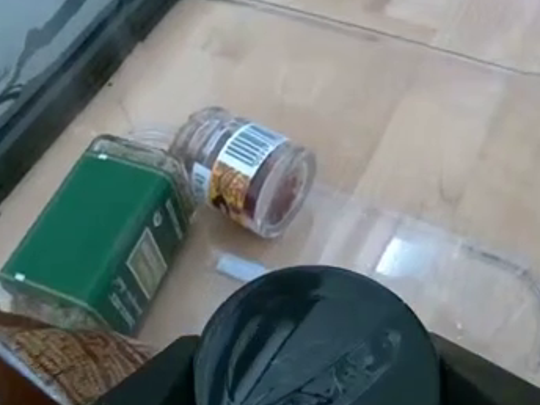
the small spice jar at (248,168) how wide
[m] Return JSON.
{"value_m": 0.036}
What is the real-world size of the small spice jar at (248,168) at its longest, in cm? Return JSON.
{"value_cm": 5.9}
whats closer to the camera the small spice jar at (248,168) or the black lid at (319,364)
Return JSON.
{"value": "black lid"}
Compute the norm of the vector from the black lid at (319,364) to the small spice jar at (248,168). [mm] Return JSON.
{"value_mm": 124}
